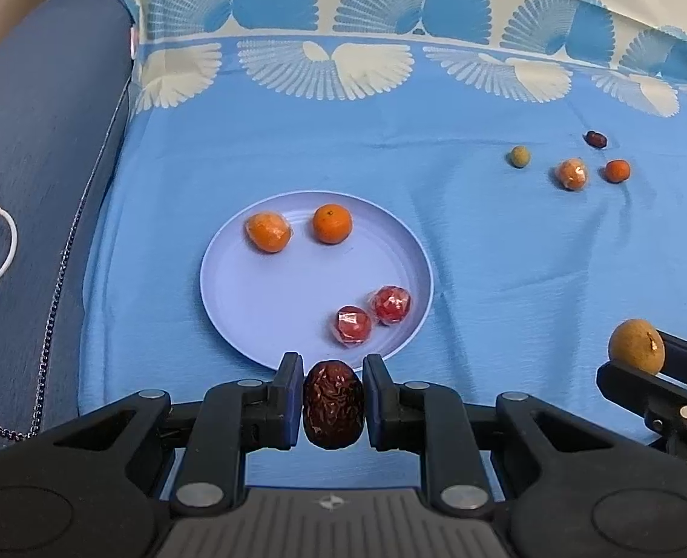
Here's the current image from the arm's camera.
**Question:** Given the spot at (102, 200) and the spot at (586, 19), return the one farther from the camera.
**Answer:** spot at (586, 19)

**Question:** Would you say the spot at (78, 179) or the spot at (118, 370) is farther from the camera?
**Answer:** spot at (78, 179)

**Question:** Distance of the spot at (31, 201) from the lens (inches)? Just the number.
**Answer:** 12

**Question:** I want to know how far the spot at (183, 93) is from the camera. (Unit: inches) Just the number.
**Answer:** 23

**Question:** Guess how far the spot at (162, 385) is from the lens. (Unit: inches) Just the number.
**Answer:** 13

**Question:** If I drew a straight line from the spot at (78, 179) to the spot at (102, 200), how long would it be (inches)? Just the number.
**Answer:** 2

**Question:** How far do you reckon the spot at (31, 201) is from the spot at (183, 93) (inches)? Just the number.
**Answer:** 14

